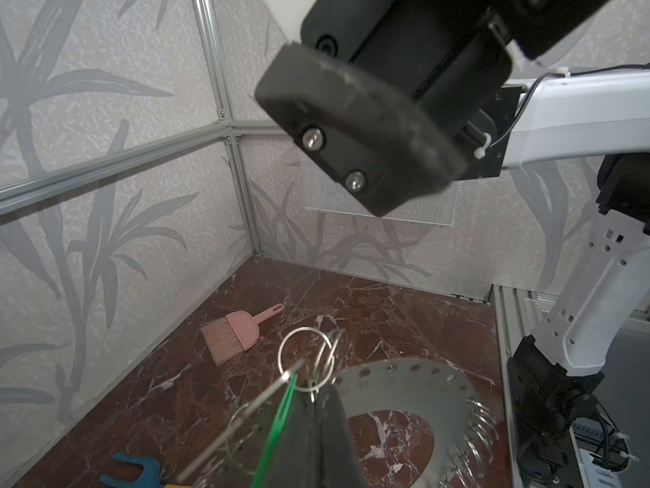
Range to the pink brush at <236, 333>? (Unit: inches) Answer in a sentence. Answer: In camera coordinates, the pink brush at <236, 333> has a depth of 25.7 in.
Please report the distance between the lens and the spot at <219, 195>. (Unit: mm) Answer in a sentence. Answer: The camera sees the spot at <219, 195> at a depth of 829 mm.
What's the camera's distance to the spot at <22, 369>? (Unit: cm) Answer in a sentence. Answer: The spot at <22, 369> is at a depth of 46.2 cm.
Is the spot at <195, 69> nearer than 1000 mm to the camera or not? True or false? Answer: True.
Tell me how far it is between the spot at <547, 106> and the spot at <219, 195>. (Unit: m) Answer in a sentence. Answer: The actual distance between the spot at <547, 106> and the spot at <219, 195> is close to 0.790 m.
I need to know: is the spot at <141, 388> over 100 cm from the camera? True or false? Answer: False.
